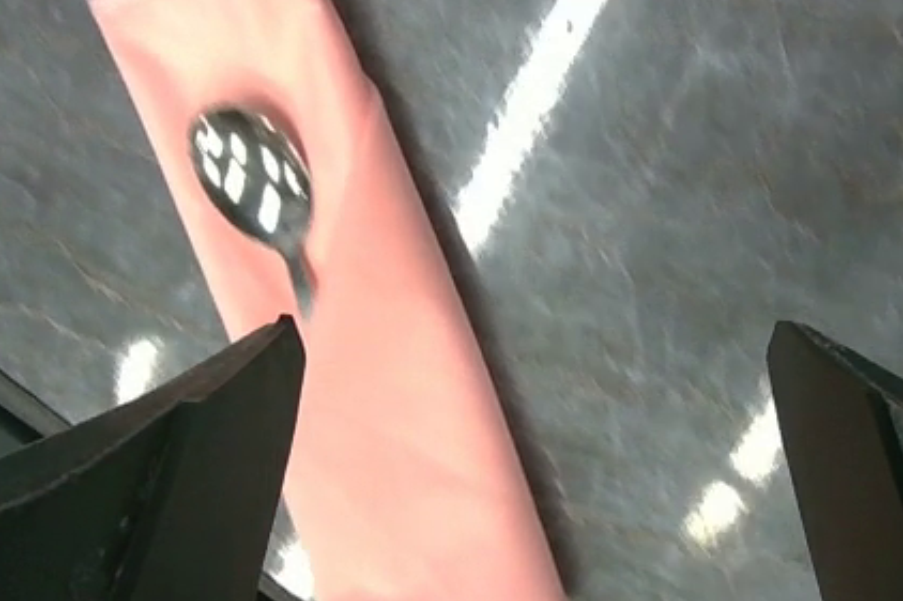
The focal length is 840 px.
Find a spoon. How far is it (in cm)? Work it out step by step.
Location: (247, 165)
Endpoints: (238, 228), (306, 173)
Size in the image = sqrt((306 - 238)**2 + (228 - 173)**2) = 87 px
Real size ~ 2.8 cm
Distance = focal length * real size / size in the image = 840 * 2.8 / 87 = 27.0 cm
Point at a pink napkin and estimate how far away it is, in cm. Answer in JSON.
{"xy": [405, 486], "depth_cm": 26.0}
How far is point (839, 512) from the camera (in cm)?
11.7
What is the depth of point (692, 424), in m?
0.25
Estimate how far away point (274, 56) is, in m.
0.26
